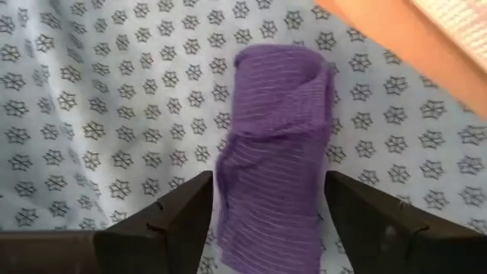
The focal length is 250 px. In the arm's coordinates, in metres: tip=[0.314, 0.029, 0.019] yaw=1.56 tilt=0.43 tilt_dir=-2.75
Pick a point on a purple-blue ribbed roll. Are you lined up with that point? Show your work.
Purple-blue ribbed roll: pixel (275, 152)
Where the gripper would land: (268, 180)
Gap right in the image ≈ 0.003 m
Gap up in the image ≈ 0.012 m
Image right, in the arm's axes = (cos(yaw), sin(yaw)) = (cos(1.56), sin(1.56)) = (0.011, 1.000)
Image up, in the arm's axes = (-sin(yaw), cos(yaw)) = (-1.000, 0.011)
Move = gap right × image right + gap up × image up = 0.003 × (0.011, 1.000) + 0.012 × (-1.000, 0.011) = (-0.012, 0.003) m
New position = tip + move = (0.314, 0.029) + (-0.012, 0.003) = (0.302, 0.032) m
Length of the move = √((-0.012)² + 0.003²) = 0.012 m
Lined up (within 0.02 m)? 0.012 < 0.02, so yes
